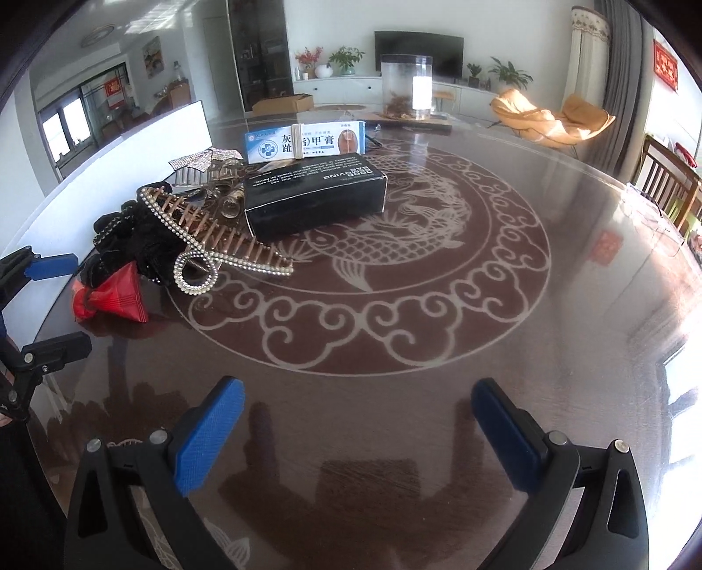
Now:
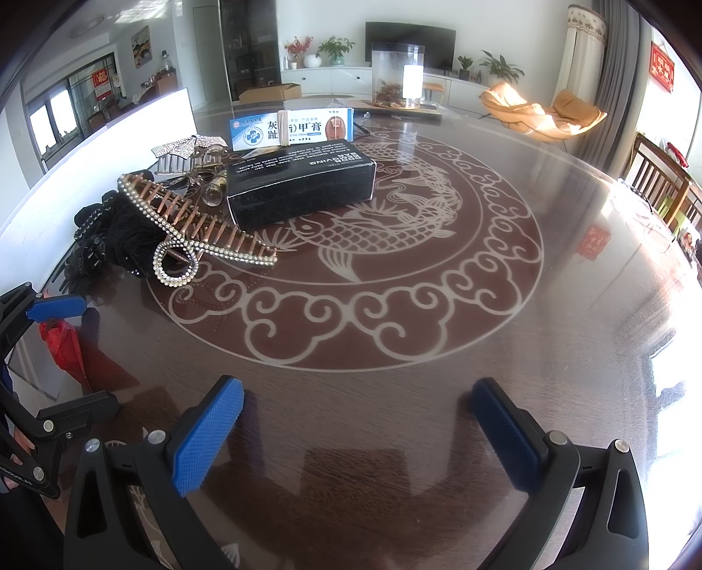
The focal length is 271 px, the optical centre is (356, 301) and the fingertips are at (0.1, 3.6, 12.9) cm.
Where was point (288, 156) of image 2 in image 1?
[302, 170]
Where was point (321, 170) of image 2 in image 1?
[334, 184]
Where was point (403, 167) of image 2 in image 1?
[414, 179]
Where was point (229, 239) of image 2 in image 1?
[247, 250]
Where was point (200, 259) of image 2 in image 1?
[219, 269]
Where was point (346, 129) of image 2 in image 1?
[358, 142]
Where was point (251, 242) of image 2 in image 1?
[268, 253]
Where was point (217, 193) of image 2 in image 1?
[234, 205]
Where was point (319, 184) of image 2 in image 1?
[333, 198]
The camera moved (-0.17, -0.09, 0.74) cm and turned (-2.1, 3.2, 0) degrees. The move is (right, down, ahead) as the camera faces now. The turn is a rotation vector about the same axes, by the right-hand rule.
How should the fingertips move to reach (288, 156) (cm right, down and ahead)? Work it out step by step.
In image 1: (302, 170)
Lens distortion: too large to triangulate
Estimated depth ≈ 17.5 cm
Right of the camera ≈ -5.0 cm
Down from the camera ≈ -10.7 cm
From the fingertips = (right, down, depth) - fingertips = (-5.0, -10.7, 17.5) - (0.1, 3.6, 12.9) = (-5.1, -14.3, 4.6) cm
Would the fingertips close on that exact spot? no
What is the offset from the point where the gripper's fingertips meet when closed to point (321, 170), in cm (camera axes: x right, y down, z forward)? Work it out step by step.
In image 1: (334, 184)
Lens distortion: small
With the camera's turn undone = (334, 184) rotated by (2.1, -3.2, 0) degrees = (318, 171)
Shift in x = 318 - 321 = -3 px, too small to triangulate
Estimated depth ≈ 16.0 cm
Right of the camera ≈ -2.2 cm
Down from the camera ≈ -8.5 cm
From the fingertips = (right, down, depth) - fingertips = (-2.2, -8.5, 16.0) - (0.1, 3.6, 12.9) = (-2.3, -12.1, 3.1) cm
Would the fingertips close on that exact spot? no
